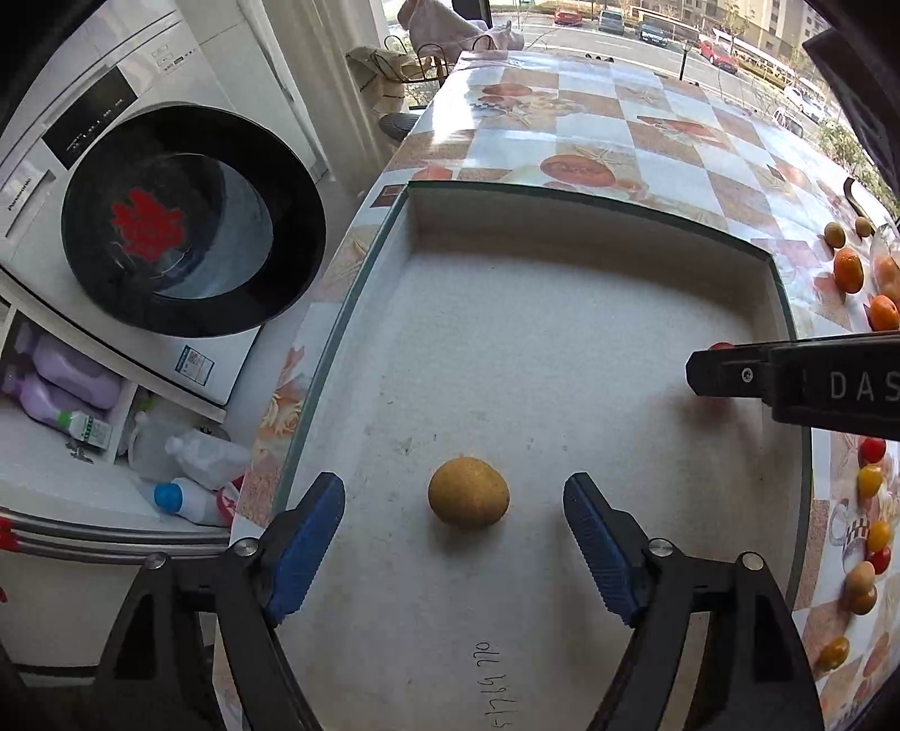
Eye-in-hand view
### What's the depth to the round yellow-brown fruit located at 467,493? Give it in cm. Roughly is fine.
11

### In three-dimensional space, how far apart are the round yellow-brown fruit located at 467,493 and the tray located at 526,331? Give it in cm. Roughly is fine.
8

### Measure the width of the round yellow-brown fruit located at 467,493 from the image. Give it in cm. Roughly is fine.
3

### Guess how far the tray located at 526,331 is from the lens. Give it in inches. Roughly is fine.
6

